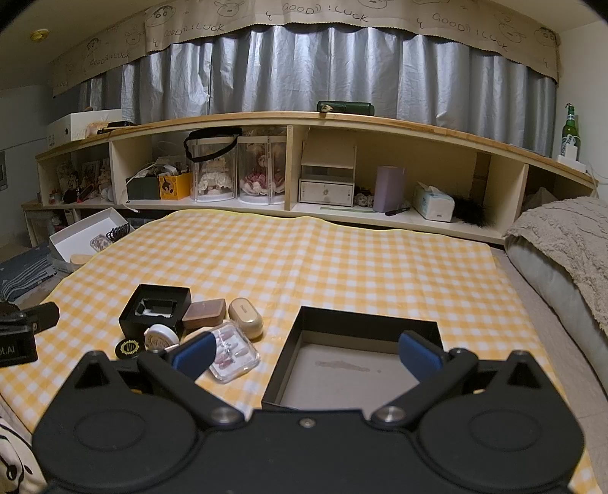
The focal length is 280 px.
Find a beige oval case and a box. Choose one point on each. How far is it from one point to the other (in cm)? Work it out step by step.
Beige oval case: pixel (241, 311), depth ≈ 42.3 cm
Box: pixel (338, 359), depth ≈ 38.7 cm
Difference in the image plane ≈ 15.9 cm
Depth difference = 42.3 - 38.7 = 3.6 cm
Distance = √(difference in the image plane² + depth difference²) = √(15.9² + 3.6²) = 16.3 cm
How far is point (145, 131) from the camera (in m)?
0.733
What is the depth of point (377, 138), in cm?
87.4
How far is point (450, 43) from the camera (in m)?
0.706
